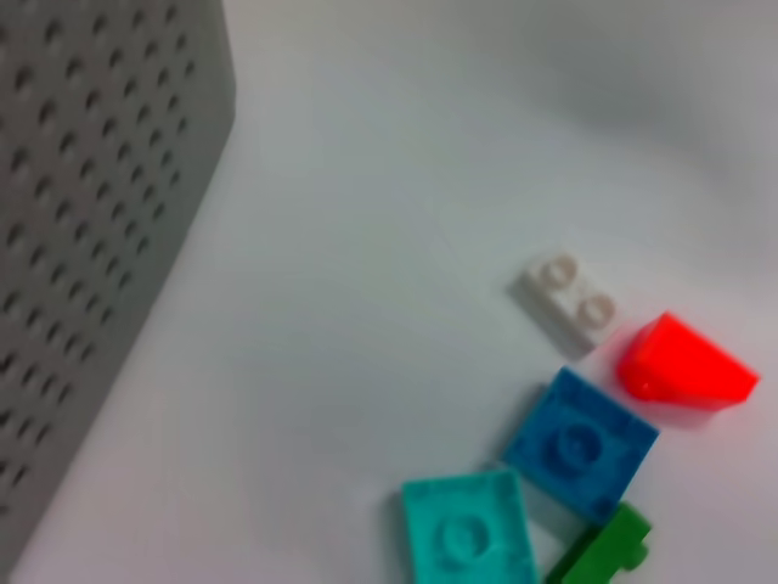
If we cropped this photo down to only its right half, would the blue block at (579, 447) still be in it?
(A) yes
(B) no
(A) yes
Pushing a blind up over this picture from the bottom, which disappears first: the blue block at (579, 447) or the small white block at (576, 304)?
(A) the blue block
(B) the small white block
(A) the blue block
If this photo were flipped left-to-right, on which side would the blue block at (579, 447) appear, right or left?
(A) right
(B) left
(B) left
